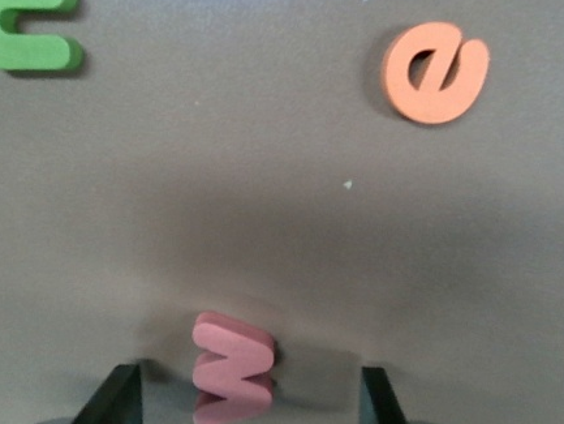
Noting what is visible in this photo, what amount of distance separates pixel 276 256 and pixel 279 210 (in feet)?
0.045

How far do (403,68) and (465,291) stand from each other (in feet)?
0.226

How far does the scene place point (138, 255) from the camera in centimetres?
14.8

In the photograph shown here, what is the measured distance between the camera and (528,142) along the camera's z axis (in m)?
0.140

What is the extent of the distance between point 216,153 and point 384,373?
0.258 feet

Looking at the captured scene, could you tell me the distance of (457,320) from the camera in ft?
0.502

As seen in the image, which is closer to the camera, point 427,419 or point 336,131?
point 336,131

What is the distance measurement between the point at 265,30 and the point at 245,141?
30mm

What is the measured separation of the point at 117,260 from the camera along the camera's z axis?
14.8 centimetres

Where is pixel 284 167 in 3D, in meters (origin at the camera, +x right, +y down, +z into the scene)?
(0.001, -0.012, 0.141)

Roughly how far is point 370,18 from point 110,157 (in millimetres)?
80

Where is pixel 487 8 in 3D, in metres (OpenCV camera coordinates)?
(0.054, -0.054, 0.131)

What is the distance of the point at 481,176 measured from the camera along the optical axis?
14.2 cm

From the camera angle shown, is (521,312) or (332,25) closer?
(332,25)

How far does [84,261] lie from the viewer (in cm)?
14.8

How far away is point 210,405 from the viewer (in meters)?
0.152

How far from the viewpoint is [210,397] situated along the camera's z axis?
6.10 inches

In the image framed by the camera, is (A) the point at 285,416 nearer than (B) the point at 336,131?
No

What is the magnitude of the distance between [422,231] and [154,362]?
9.1 centimetres

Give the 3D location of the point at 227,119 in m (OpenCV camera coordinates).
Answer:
(-0.015, -0.025, 0.138)

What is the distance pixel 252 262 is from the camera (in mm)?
148
